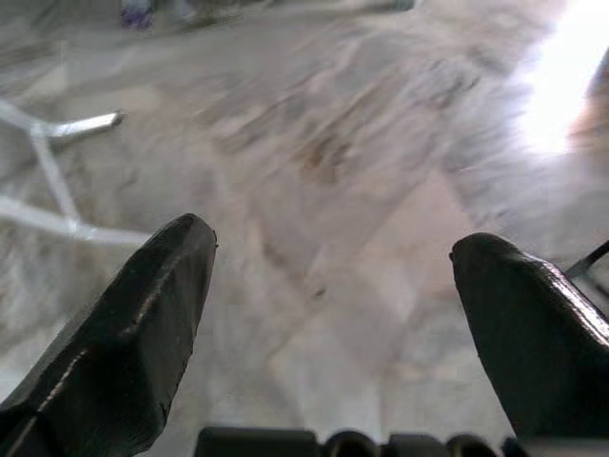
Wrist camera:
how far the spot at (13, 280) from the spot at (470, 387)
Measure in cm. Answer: About 95.3 cm
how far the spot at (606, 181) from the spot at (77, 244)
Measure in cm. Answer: About 131.1 cm
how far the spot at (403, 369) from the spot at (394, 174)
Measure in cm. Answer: About 47.2 cm
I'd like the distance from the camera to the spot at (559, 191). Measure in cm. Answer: About 97.7 cm
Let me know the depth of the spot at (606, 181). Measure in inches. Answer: About 39.6 in
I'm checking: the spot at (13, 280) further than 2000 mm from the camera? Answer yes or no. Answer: No
